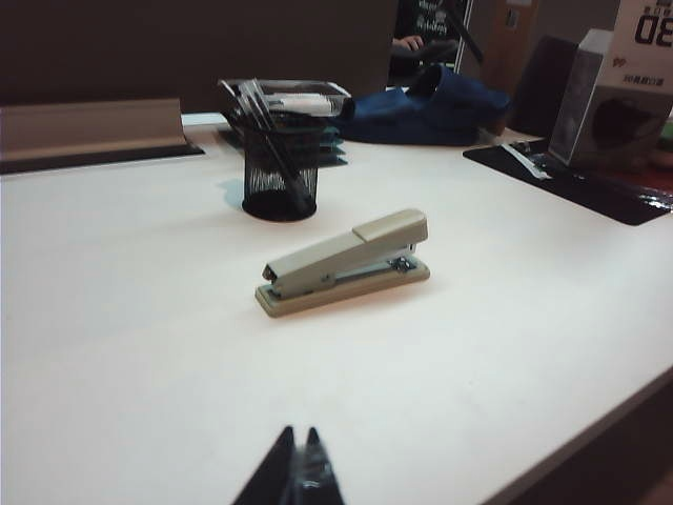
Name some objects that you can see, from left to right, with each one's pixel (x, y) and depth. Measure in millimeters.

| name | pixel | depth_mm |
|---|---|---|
| black mesh pen holder | [281, 163] | 480 |
| beige stapler | [376, 255] | 396 |
| dark blue cloth | [444, 106] | 772 |
| white cardboard box | [617, 101] | 679 |

